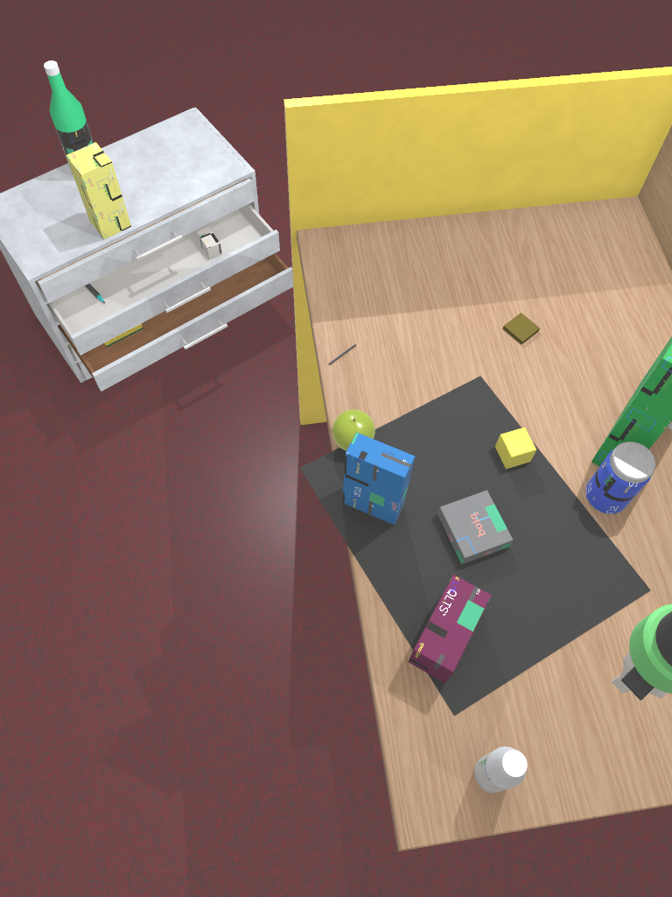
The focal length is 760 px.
Input: The jar located at [620, 477] or the point at [395, 203]: which one is nearer the camera?
Output: jar located at [620, 477]
Input: Find the difference in distance from the camera, the block located at [515, 448] versus the box located at [450, 629]. Report lengths in m. Leave out the unit.
Output: 0.170
Input: I'd like to know which is nearer the camera: the bottle located at [500, 769] or the point at [620, 665].
Output: bottle located at [500, 769]
Input: Give me the depth of the point at [374, 616]. Report lengths in m. Leave out the unit.
Output: 1.126
Input: For this image, determine the depth of the point at [477, 497]. Report lengths in m. Leave out the unit.
Output: 1.185
